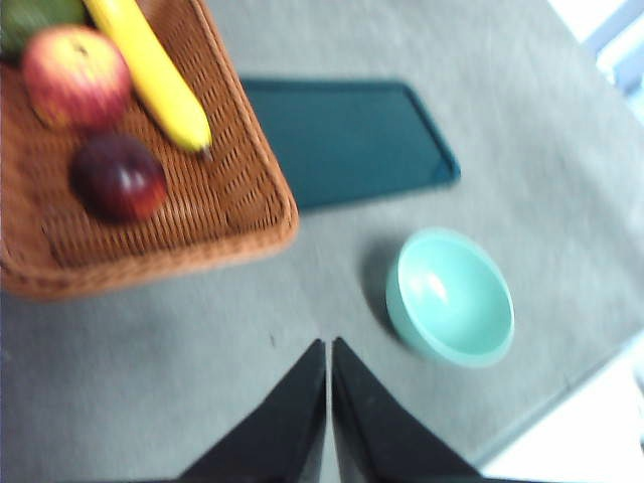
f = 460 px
Question: Between the flat dark tray at (347, 136) and the plum at (119, 178), which is nearer the lens?
a. the plum
b. the flat dark tray
Answer: a

Question: Which is closer to where the photo was taken from, the brown wicker basket at (232, 215) or the red apple-like fruit at (75, 76)?
a. the red apple-like fruit
b. the brown wicker basket
Answer: a

Question: Any idea how wide the teal bowl at (450, 296) is?
a. 85 mm
b. 122 mm
Answer: b

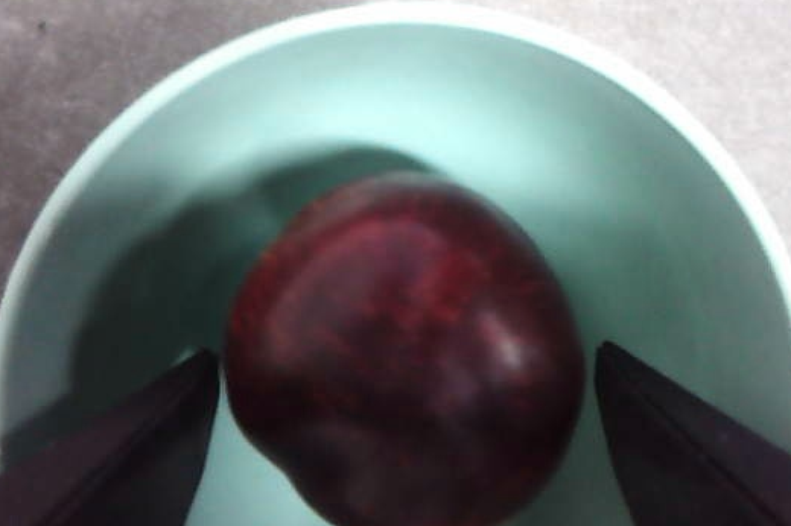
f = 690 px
Question: Any idea how wide the plum at (406, 359) is?
a. 57 mm
b. 27 mm
Answer: a

